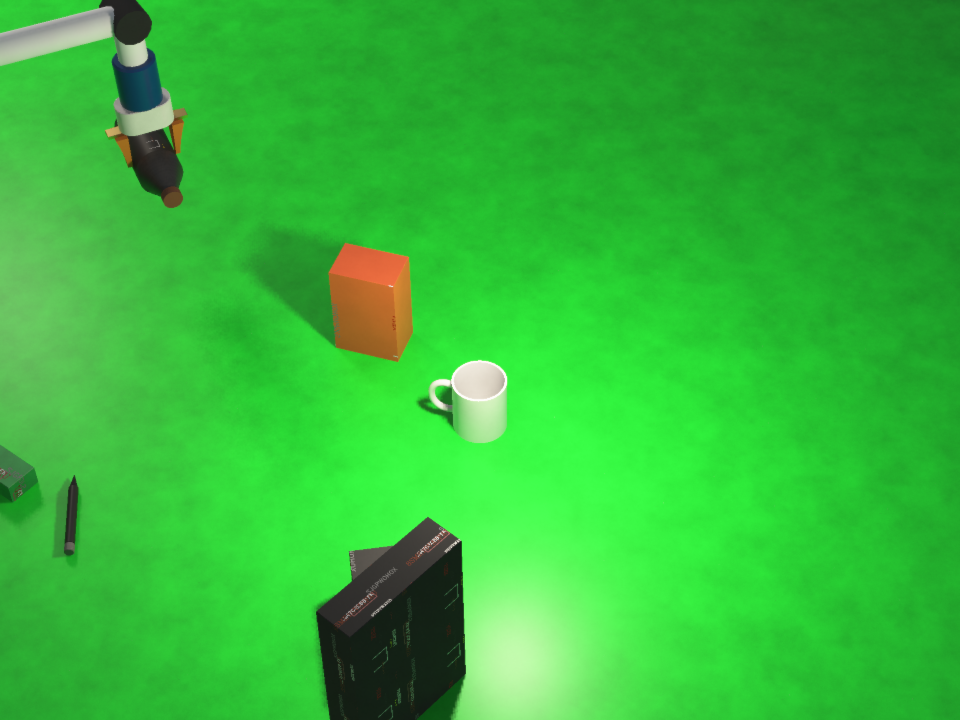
[request] What is the depth value of the box at pixel x=396, y=630 (feet)? Answer in a sentence.
[reply] The camera is 7.2 feet from the box at pixel x=396, y=630.
[request] Tell me: the bottle at pixel x=157, y=166 or the spot at pixel x=175, y=98, which is nearer the camera? Answer in a sentence.
[reply] It looks like the bottle at pixel x=157, y=166 is nearer.
[request] Let me know the depth of the spot at pixel x=369, y=295. (in feet) Answer in a sentence.
[reply] That's 8.9 feet.
[request] How far does the camera sit from the spot at pixel x=310, y=499 (feet)? Answer in a sentence.
[reply] The spot at pixel x=310, y=499 sits about 8.6 feet away.
[request] Calculate the distance from the bottle at pixel x=157, y=166 to the spot at pixel x=310, y=499. (in feet) Tell me briefly.
[reply] Roughly 1.8 feet in a straight line.
[request] camera to the mug at pixel x=476, y=401 distance pls
(in feet) Tell me briefly.
[reply] 8.6 feet or so.
[request] How much distance lies between the mug at pixel x=476, y=401 and the box at pixel x=396, y=630, point to point (feet)? Answer in a sentence.
[reply] The distance is about 1.7 feet.
[request] What's the depth of the spot at pixel x=386, y=320 in this frame (feet)? Tell me briefly.
[reply] Roughly 9.0 feet.
